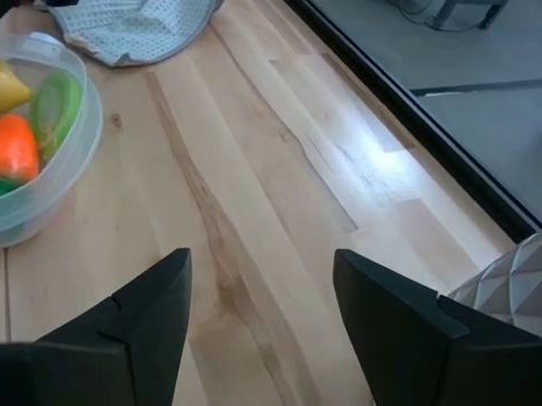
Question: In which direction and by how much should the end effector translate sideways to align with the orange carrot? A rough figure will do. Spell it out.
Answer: one hundred forty-three millimetres to the left

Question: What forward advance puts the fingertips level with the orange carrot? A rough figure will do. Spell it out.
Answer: one hundred six millimetres

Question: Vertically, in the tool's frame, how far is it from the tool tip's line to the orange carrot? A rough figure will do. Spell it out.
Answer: seven millimetres up

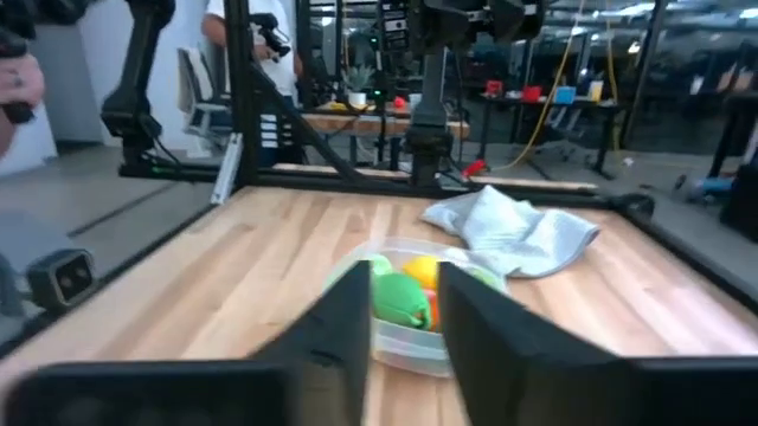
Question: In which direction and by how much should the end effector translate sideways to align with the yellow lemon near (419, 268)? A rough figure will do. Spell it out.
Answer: thirty-four millimetres to the right

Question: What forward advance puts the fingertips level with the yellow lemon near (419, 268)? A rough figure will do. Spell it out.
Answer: two hundred seventy-seven millimetres

